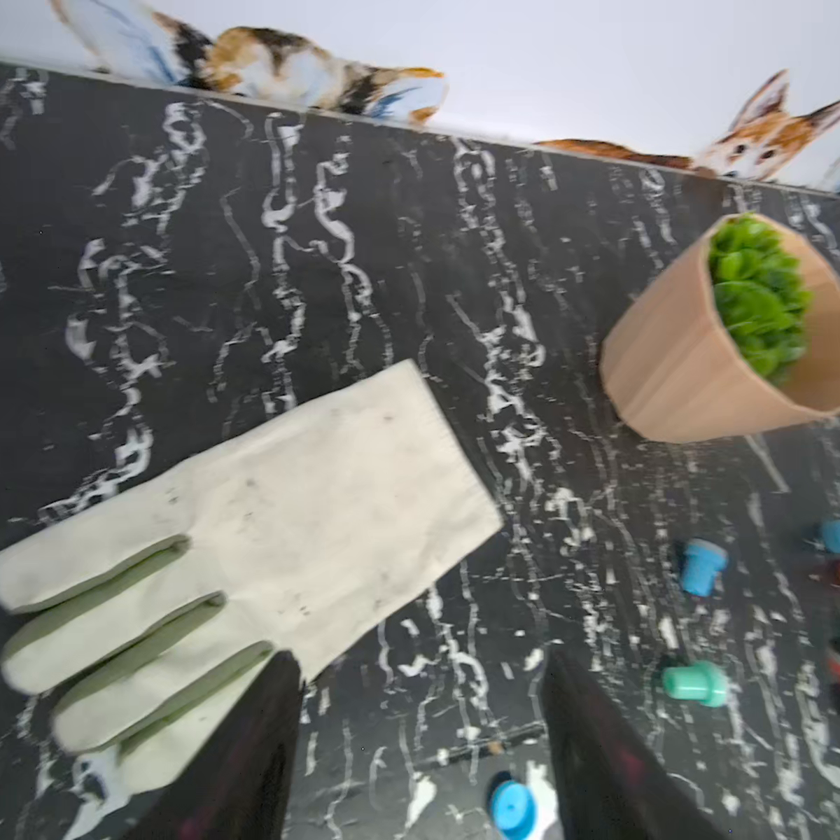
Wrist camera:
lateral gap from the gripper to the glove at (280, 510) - left by 0.087 metres
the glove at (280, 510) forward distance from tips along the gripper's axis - 0.159 metres
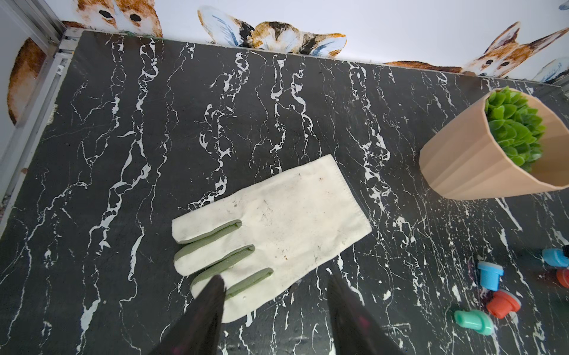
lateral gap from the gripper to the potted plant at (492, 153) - right by 0.258 metres
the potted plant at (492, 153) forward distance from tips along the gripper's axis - 0.160 metres
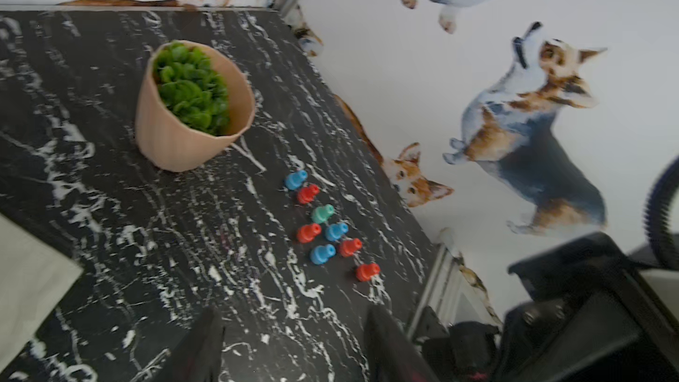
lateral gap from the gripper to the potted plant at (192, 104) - left by 0.123 metres
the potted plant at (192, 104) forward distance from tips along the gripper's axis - 0.287 metres
